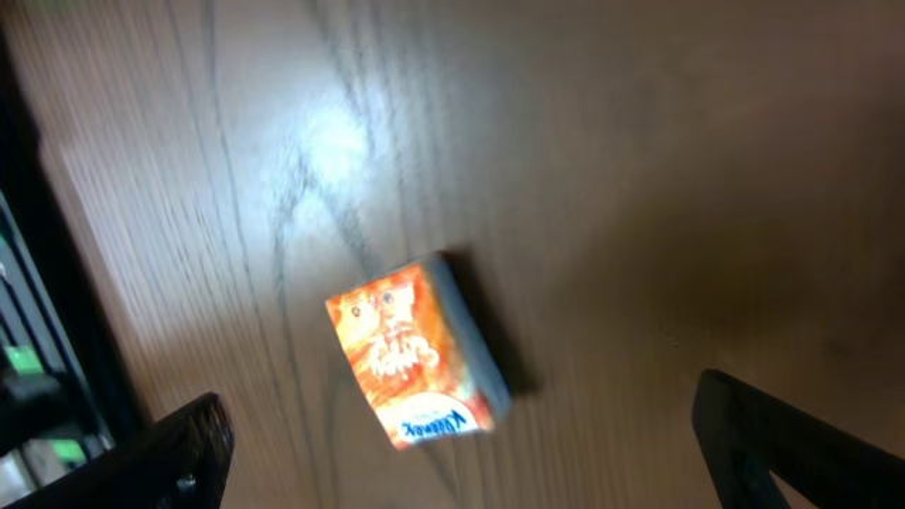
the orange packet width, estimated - 6 cm
